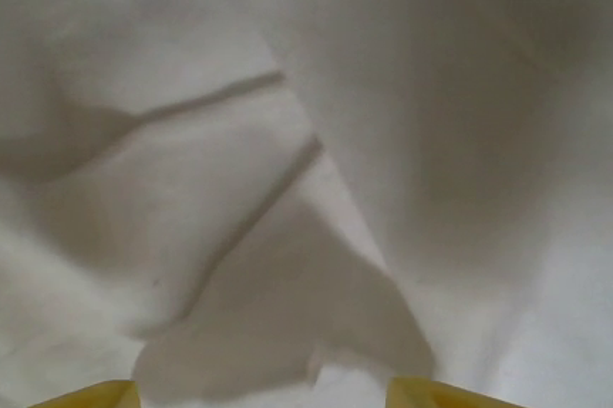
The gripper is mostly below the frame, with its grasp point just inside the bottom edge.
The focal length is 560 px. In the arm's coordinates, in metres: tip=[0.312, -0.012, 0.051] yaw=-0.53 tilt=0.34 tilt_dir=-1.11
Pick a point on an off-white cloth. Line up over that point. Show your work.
Off-white cloth: pixel (259, 138)
Where the gripper would land: (212, 256)
Error right in the picture ~ 0.011 m
Error up in the picture ~ 0.029 m
Picture right, in the arm's axes = (cos(yaw), sin(yaw)) = (cos(-0.53), sin(-0.53)) = (0.863, -0.506)
Picture up, in the arm's axes = (-sin(yaw), cos(yaw)) = (0.506, 0.863)
Move = error right * picture right + error up * picture up = 0.011 * (0.863, -0.506) + 0.029 * (0.506, 0.863) = (0.024, 0.019) m
New position = tip + move = (0.312, -0.012) + (0.024, 0.019) = (0.336, 0.007) m
Distance to move = sqrt(0.024**2 + 0.019**2) = 0.031 m
Already lined up (within 0.02 m)? 0.031 >= 0.02, so no
